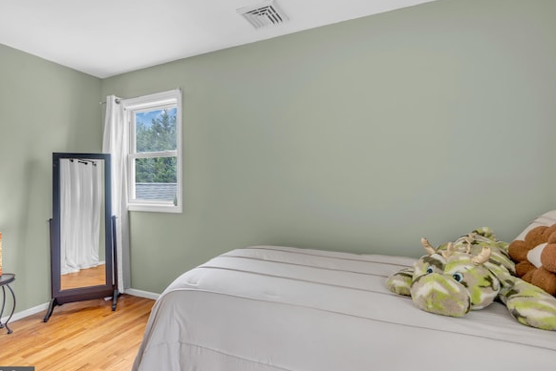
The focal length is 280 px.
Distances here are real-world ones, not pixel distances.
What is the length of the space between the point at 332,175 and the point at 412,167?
0.59 m

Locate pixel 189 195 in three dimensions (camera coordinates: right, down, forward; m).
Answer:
(-0.92, 0.11, 2.92)

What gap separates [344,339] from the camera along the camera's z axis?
3.59 feet

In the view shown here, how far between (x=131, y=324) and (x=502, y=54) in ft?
11.9

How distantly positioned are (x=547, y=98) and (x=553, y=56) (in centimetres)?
26

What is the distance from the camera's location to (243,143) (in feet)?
8.76

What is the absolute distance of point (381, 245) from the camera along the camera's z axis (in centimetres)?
217

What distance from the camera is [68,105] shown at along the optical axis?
3.13 m

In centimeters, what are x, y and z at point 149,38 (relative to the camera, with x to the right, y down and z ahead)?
(-117, -134, 255)

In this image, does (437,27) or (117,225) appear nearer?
(437,27)

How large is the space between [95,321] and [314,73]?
3.03 metres

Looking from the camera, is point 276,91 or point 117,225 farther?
point 117,225

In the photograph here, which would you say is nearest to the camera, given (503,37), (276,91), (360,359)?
(360,359)

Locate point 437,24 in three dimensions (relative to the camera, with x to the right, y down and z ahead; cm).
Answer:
(114, -116, 203)

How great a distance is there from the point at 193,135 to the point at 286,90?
109cm

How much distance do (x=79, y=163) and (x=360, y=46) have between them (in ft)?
9.59

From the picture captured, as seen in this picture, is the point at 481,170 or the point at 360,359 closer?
the point at 360,359

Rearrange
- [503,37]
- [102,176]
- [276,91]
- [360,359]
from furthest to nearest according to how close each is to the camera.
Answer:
[102,176]
[276,91]
[503,37]
[360,359]

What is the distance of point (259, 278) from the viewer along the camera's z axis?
59.7 inches

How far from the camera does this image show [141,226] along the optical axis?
126 inches

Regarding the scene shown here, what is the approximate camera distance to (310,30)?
241cm

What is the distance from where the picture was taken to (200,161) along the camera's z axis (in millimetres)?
2869

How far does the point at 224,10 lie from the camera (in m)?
2.15
